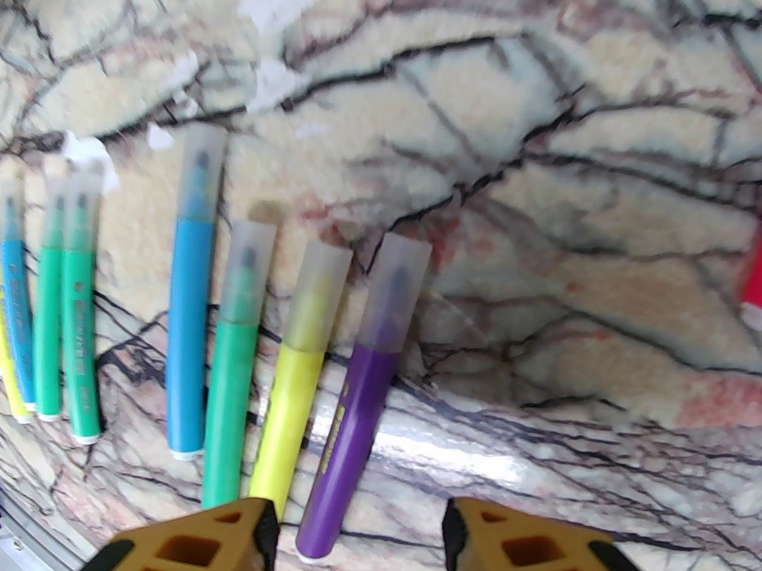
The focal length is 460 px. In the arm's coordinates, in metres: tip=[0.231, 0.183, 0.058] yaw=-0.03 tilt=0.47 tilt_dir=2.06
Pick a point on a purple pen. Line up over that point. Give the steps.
Purple pen: pixel (352, 396)
Spot straight below the gripper: (414, 392)
Gap right in the picture: about -0.018 m
Gap up in the picture: about 0.001 m
Picture right, in the arm's axes = (cos(yaw), sin(yaw)) = (cos(-0.03), sin(-0.03)) = (1.000, -0.030)
Picture up, in the arm's axes = (-sin(yaw), cos(yaw)) = (0.030, 1.000)
Move = gap right * picture right + gap up * picture up = -0.018 * (1.000, -0.030) + 0.001 * (0.030, 1.000) = (-0.018, 0.002) m
Goal = tip + move = (0.231, 0.183) + (-0.018, 0.002) = (0.213, 0.185) m
Length of the move = sqrt((-0.018)^2 + 0.002^2) = 0.018 m
Lined up already (within 0.02 m)? 0.018 < 0.02, so yes
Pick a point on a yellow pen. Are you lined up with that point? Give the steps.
Yellow pen: pixel (292, 382)
Spot straight below the gripper: (414, 392)
Gap right in the picture: about -0.039 m
Gap up in the picture: about 0.004 m
Picture right, in the arm's axes = (cos(yaw), sin(yaw)) = (cos(-0.03), sin(-0.03)) = (1.000, -0.030)
Picture up, in the arm's axes = (-sin(yaw), cos(yaw)) = (0.030, 1.000)
Move = gap right * picture right + gap up * picture up = -0.039 * (1.000, -0.030) + 0.004 * (0.030, 1.000) = (-0.039, 0.005) m
Goal = tip + move = (0.231, 0.183) + (-0.039, 0.005) = (0.192, 0.188) m
Length of the move = sqrt((-0.039)^2 + 0.005^2) = 0.039 m
Lined up (within 0.02 m)? 0.039 >= 0.02, so no
